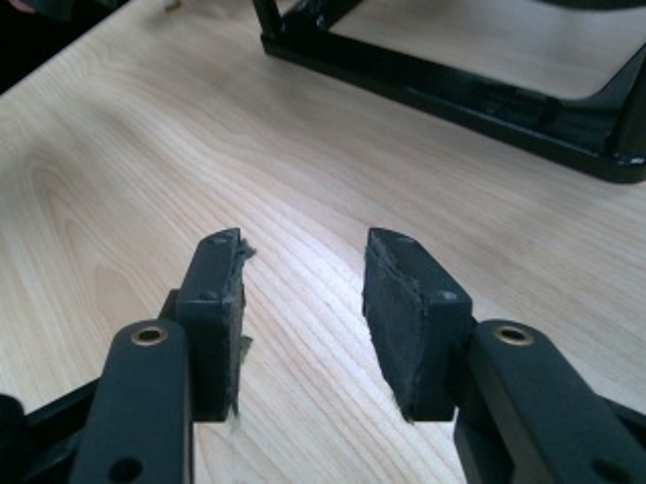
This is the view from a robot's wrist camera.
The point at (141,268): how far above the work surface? Roughly 0.0 centimetres.
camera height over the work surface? Roughly 18.9 centimetres.
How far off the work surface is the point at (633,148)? Roughly 1.7 centimetres.
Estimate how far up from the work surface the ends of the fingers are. Roughly 9.5 centimetres.
